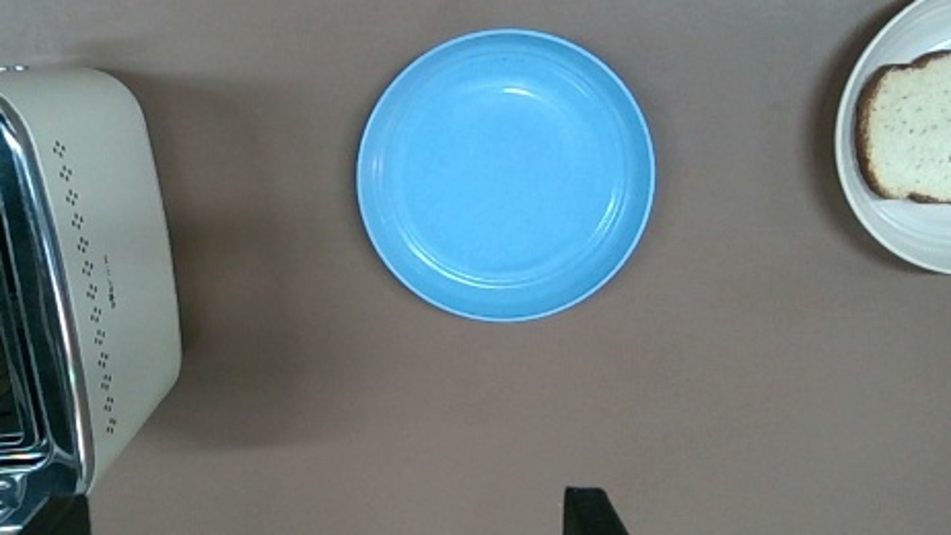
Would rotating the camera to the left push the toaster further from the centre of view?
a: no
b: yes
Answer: a
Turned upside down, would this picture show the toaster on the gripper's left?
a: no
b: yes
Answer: a
